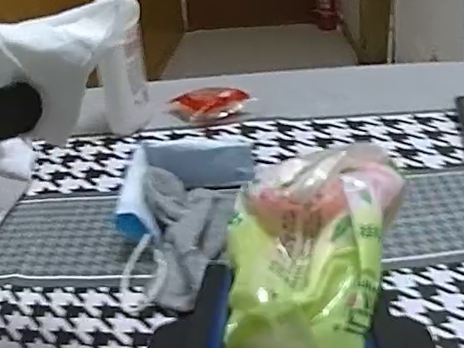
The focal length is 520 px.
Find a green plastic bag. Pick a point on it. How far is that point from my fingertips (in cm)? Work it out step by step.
Where the fingertips would meet: pixel (293, 288), depth ~ 12.9 cm
Green plastic bag: pixel (304, 232), depth ~ 11.1 cm
Forward = object depth - fingertip depth = 11.1 - 12.9 = -1.8 cm
Right of the fingertips ~ 0.2 cm
Down from the fingertips ~ -1.8 cm
Straight-line distance = sqrt(forward**2 + right**2 + down**2) = sqrt((-1.8)**2 + 0.2**2 + (-1.8)**2) = 2.6 cm
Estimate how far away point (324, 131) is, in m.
0.513
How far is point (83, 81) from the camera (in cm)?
17.2
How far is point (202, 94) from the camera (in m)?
0.559
